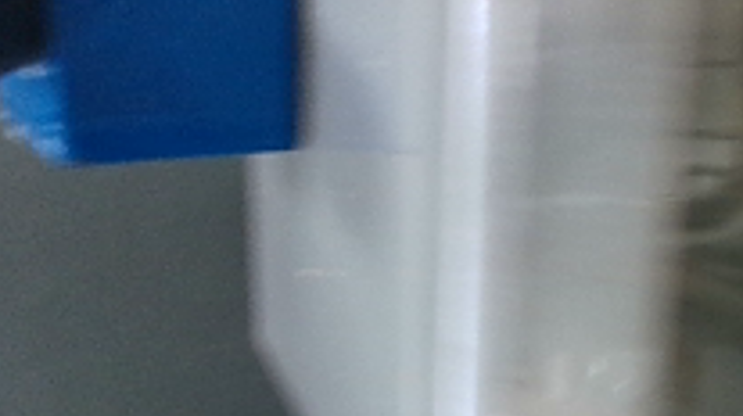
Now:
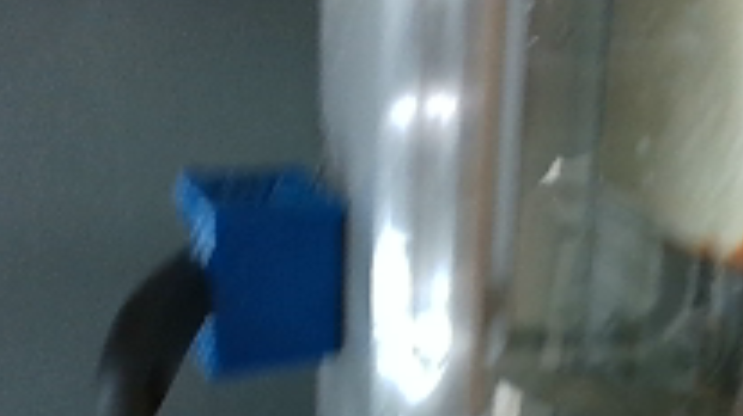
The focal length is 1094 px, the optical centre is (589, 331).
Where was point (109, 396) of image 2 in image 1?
out of view
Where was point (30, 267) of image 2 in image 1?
out of view
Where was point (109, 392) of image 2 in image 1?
out of view
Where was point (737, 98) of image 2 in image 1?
out of view
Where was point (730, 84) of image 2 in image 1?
out of view
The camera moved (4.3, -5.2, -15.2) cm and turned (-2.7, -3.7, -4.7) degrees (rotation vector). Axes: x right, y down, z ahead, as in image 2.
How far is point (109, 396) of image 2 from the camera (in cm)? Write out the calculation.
In image 1: out of view, so can't triangulate
Estimated depth ≈ 25.8 cm
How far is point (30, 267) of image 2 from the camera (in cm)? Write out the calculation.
In image 1: out of view, so can't triangulate
Estimated depth ≈ 59.5 cm
